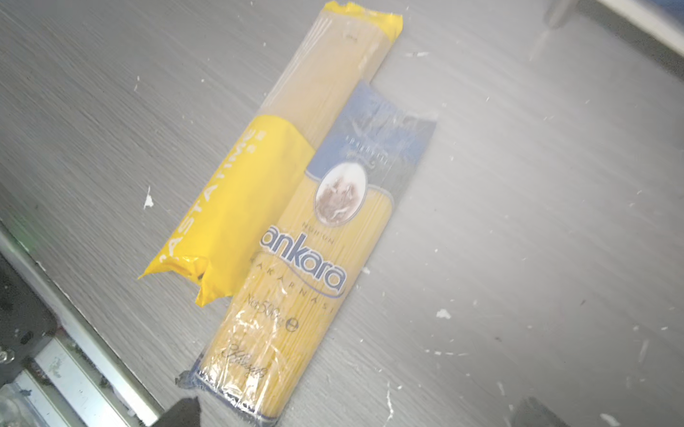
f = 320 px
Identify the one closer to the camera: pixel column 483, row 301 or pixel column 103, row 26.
Pixel column 483, row 301

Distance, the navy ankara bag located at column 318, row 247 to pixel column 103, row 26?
13.7 inches

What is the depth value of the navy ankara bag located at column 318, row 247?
10.0 inches

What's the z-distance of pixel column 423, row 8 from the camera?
13.8 inches

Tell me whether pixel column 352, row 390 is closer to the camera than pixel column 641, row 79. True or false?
True

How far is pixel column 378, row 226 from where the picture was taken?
10.6 inches

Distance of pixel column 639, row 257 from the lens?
10.0 inches

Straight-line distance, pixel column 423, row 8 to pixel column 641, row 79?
8.8 inches

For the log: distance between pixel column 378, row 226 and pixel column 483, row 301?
4.1 inches

